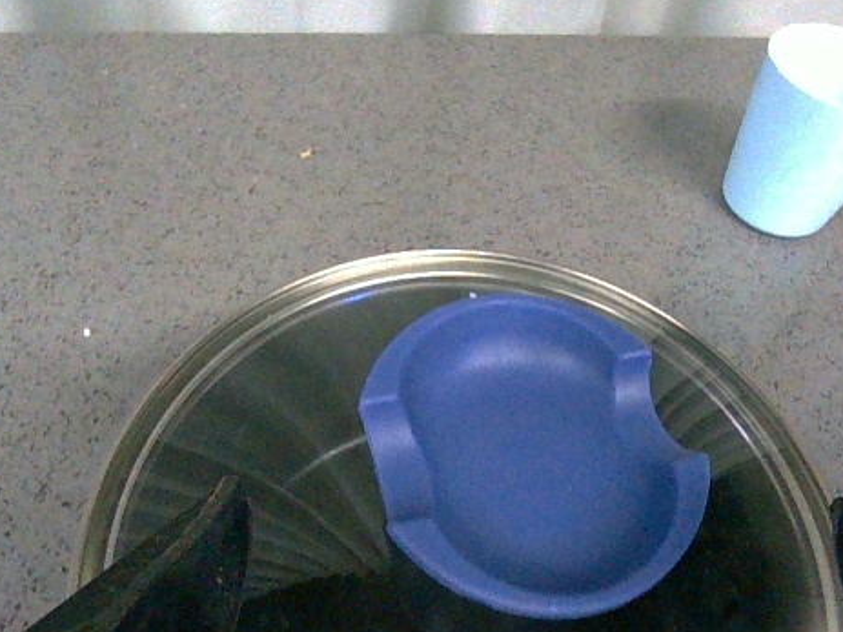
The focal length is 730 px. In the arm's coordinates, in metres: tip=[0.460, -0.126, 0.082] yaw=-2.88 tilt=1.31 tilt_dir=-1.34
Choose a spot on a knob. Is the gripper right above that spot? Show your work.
Knob: at (525, 452)
Going straight down, the gripper lands at: (512, 557)
Offset right in the picture ≈ 0.002 m
Offset up in the picture ≈ 0.020 m
Picture right, in the arm's axes = (cos(yaw), sin(yaw)) = (cos(-2.88), sin(-2.88)) = (-0.966, -0.259)
Picture up, in the arm's axes = (-sin(yaw), cos(yaw)) = (0.259, -0.966)
Move = offset right * picture right + offset up * picture up = 0.002 * (-0.966, -0.259) + 0.020 * (0.259, -0.966) = (0.003, -0.020) m
New position = tip + move = (0.460, -0.126) + (0.003, -0.020) = (0.463, -0.146) m
Length of the move = sqrt(0.003^2 + (-0.020)^2) = 0.02022 m
Lined up (within 0.02 m)? 0.02022 >= 0.02, so no
